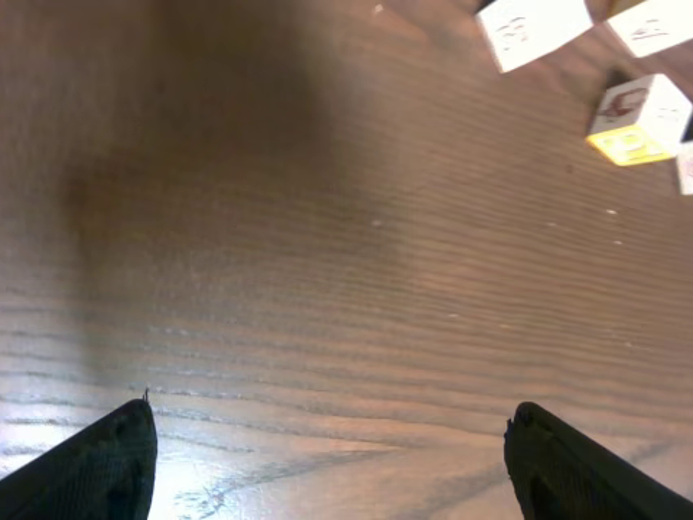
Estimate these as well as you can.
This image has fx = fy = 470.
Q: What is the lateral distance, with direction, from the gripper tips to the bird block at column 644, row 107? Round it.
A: right 0.15 meters
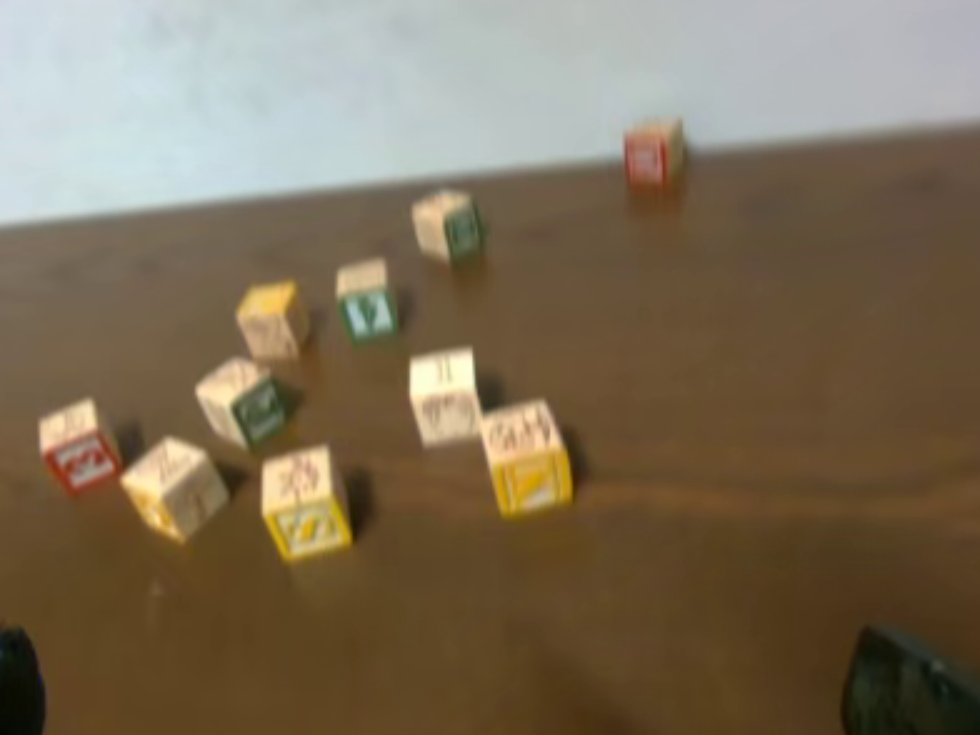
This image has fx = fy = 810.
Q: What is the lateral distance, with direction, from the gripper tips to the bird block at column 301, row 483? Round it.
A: left 0.05 meters
